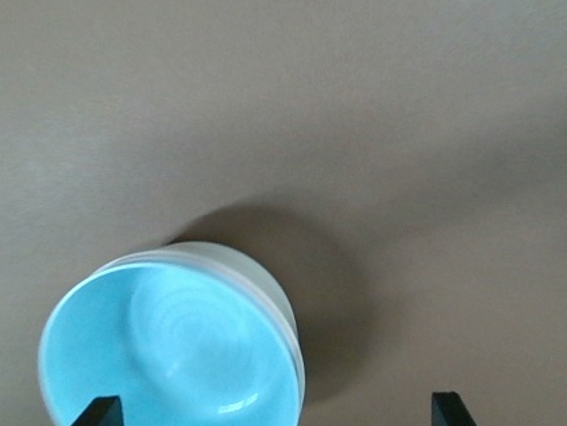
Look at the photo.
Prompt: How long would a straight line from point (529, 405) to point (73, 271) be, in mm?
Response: Straight line: 254 mm.

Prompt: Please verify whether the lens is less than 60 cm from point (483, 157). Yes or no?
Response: yes

